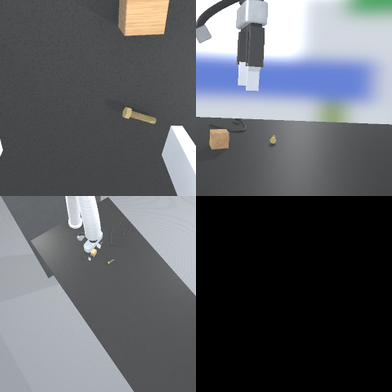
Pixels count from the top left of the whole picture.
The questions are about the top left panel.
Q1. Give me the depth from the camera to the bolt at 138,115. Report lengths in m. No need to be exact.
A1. ~0.25 m.

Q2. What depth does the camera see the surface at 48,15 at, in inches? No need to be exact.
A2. ~7 in.

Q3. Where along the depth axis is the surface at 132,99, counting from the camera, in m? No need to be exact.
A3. ~0.25 m.

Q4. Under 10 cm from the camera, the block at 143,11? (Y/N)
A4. N.

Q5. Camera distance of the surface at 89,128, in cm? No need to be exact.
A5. ~26 cm.

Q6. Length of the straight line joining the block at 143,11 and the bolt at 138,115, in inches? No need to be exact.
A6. ~5 in.

